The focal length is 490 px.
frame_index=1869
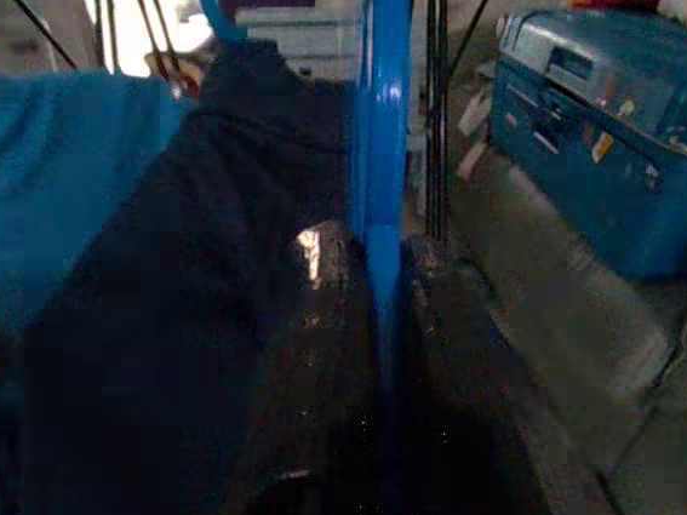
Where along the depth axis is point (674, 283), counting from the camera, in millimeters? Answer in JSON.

{"value_mm": 611}

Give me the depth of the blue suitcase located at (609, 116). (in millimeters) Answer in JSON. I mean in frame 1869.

{"value_mm": 641}

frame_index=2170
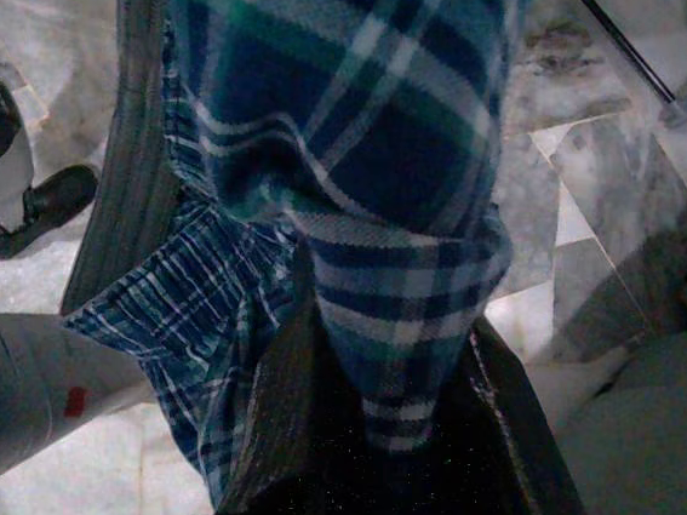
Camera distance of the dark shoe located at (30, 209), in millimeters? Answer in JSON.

{"value_mm": 632}

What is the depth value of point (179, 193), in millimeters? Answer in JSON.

{"value_mm": 135}

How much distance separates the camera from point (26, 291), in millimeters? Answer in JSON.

{"value_mm": 669}

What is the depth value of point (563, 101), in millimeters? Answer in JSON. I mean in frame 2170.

{"value_mm": 1012}

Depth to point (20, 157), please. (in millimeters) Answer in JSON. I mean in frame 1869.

{"value_mm": 344}

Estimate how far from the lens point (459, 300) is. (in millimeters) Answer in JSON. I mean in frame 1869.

{"value_mm": 74}

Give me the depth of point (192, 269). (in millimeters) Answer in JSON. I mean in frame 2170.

{"value_mm": 126}

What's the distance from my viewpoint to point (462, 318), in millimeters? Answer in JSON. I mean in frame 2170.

{"value_mm": 62}

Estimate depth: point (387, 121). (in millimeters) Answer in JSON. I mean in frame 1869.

{"value_mm": 81}

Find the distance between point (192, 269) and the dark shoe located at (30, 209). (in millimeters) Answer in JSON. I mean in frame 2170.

{"value_mm": 630}

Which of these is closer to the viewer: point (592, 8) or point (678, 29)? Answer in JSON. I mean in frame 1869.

{"value": "point (678, 29)"}

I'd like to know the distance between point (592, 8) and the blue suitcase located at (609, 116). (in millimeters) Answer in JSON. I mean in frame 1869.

{"value_mm": 390}

